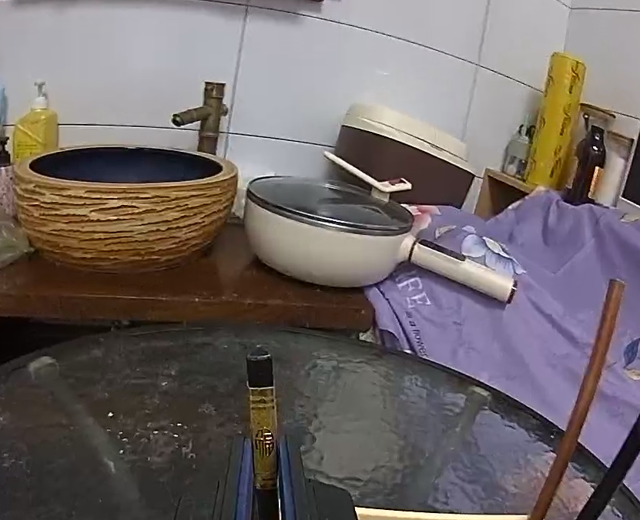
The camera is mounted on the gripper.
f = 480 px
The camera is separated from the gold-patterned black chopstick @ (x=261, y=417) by 11.5 cm.
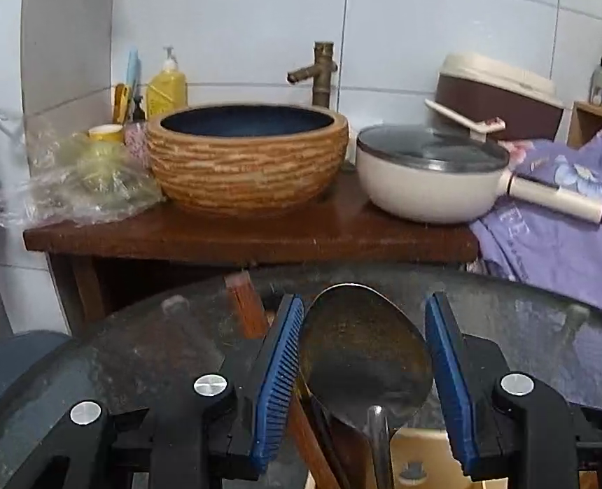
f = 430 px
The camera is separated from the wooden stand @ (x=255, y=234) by 67.2 cm.
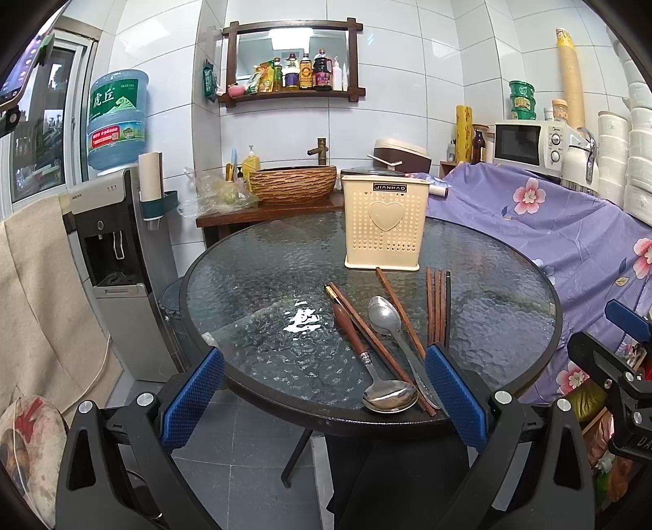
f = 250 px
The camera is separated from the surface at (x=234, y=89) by 94.3 cm.
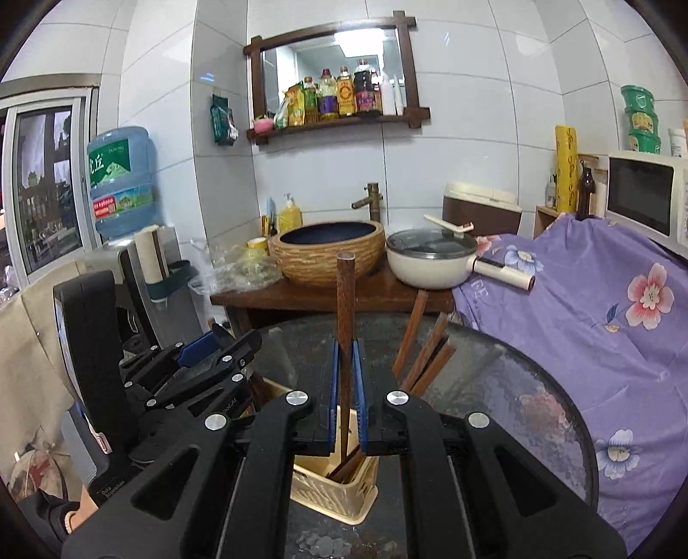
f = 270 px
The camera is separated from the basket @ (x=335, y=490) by 15.5 cm.
